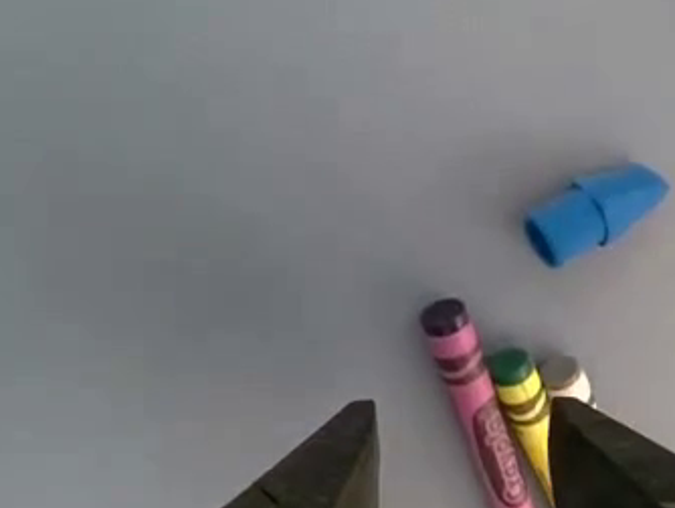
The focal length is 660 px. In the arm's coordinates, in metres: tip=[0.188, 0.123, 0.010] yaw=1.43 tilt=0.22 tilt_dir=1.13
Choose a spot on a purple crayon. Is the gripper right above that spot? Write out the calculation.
Purple crayon: pixel (484, 446)
Where the gripper would land: (435, 386)
Error right in the image ≈ 0.010 m
Error up in the image ≈ -0.013 m
Image right, in the arm's axes = (cos(yaw), sin(yaw)) = (cos(1.43), sin(1.43)) = (0.140, 0.990)
Image up, in the arm's axes = (-sin(yaw), cos(yaw)) = (-0.990, 0.140)
Move = error right × image right + error up × image up = 0.010 × (0.140, 0.990) + (-0.013) × (-0.990, 0.140) = (0.014, 0.008) m
Target = tip + move = (0.188, 0.123) + (0.014, 0.008) = (0.202, 0.131) m
Length of the move = √(0.014² + 0.008²) = 0.016 m
Lined up (within 0.02 m)? 0.016 < 0.02, so yes
